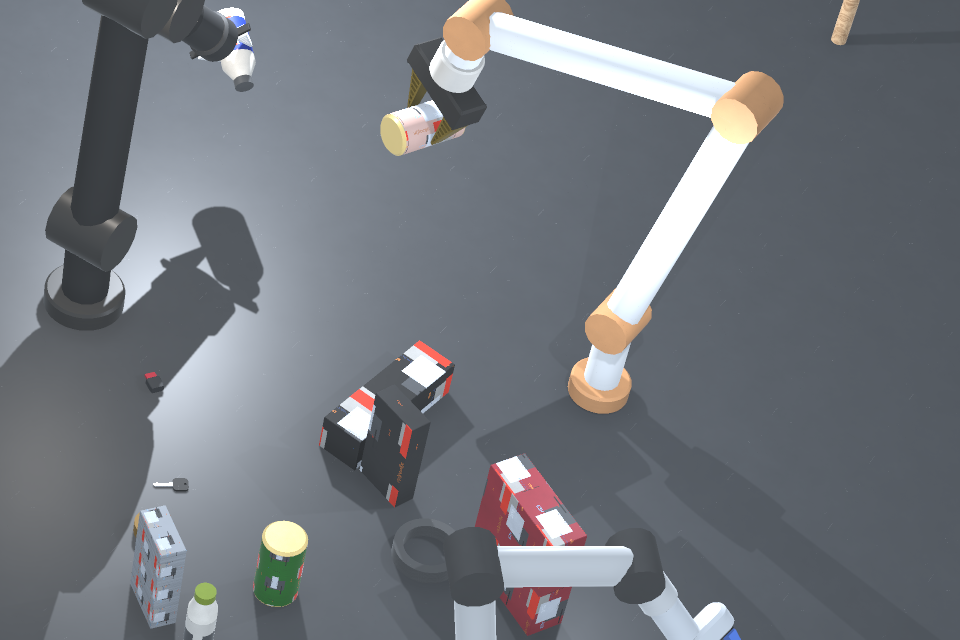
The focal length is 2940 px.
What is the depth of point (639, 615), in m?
4.34
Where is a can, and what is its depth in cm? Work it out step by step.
Location: (412, 128)
Opposite edges: (382, 138), (441, 119)
Size in the image = √((441 - 382)² + (138 - 119)²) = 62 px
Real size ≈ 9.5 cm
Depth = focal length · real size / size in the image = 2940 · 9.5 / 62 = 450.5 cm
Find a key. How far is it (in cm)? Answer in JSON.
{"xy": [175, 484], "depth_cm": 435.9}
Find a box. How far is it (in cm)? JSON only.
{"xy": [394, 445], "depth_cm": 433.7}
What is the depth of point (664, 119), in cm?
514.2
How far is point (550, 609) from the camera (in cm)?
425.5
